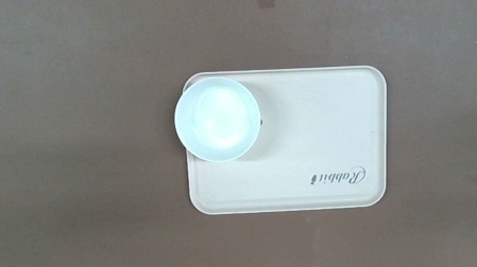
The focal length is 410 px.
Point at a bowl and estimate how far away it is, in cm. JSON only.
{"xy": [216, 111], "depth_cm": 60.6}
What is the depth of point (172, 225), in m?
0.652
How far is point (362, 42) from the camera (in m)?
0.616
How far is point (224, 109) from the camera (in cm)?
60.6
